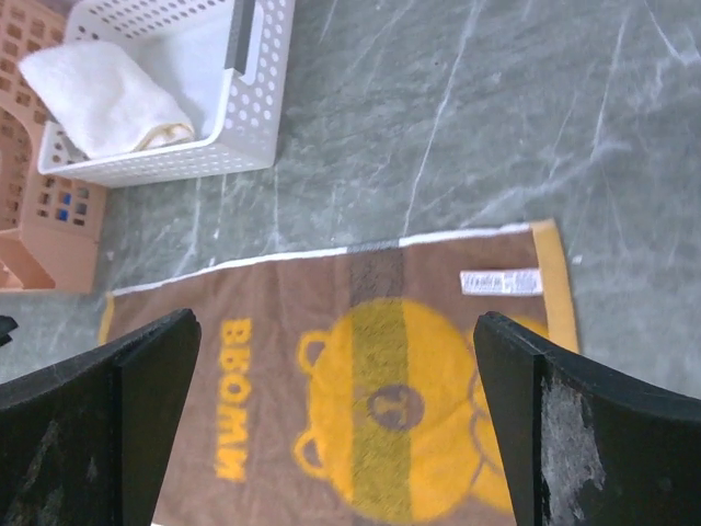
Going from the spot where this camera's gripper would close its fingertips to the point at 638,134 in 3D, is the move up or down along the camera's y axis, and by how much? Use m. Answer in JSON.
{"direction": "up", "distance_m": 0.099}

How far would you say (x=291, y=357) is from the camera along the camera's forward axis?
40.6 centimetres

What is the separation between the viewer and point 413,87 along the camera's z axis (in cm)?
38.9

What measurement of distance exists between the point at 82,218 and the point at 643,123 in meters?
0.58

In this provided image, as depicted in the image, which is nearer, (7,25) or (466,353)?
(466,353)

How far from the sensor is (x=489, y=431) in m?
0.31

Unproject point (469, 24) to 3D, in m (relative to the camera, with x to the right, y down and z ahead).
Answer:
(0.094, -0.188, 0.372)

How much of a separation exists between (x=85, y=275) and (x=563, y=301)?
534mm

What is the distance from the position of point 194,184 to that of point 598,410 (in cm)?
49.9

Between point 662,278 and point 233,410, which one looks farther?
point 233,410

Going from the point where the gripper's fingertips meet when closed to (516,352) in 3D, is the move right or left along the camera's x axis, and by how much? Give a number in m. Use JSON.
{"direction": "right", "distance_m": 0.043}

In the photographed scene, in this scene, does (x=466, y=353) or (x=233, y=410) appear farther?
(x=233, y=410)

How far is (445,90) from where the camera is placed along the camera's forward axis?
1.225ft

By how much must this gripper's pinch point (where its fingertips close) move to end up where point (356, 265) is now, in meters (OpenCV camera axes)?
(0.009, -0.016, 0.238)

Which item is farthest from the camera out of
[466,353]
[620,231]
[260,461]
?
[260,461]

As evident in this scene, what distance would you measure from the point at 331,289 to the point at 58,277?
35.5 cm

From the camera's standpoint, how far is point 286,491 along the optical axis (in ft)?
1.27

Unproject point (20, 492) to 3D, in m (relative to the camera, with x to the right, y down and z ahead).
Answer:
(-0.050, 0.034, 0.071)

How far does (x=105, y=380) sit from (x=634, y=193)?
12.08 inches

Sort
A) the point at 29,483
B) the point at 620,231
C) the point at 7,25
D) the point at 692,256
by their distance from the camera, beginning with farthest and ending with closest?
the point at 7,25 > the point at 620,231 > the point at 692,256 > the point at 29,483

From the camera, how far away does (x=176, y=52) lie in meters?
0.56

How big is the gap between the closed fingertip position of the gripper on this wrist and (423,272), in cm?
21.5

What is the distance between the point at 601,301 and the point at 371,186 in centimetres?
19.3

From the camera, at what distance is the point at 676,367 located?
0.872 ft

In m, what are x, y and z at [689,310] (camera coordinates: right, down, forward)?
(0.193, 0.027, 0.267)

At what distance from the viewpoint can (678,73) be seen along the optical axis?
11.40 inches

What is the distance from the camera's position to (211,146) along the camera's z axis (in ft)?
1.29
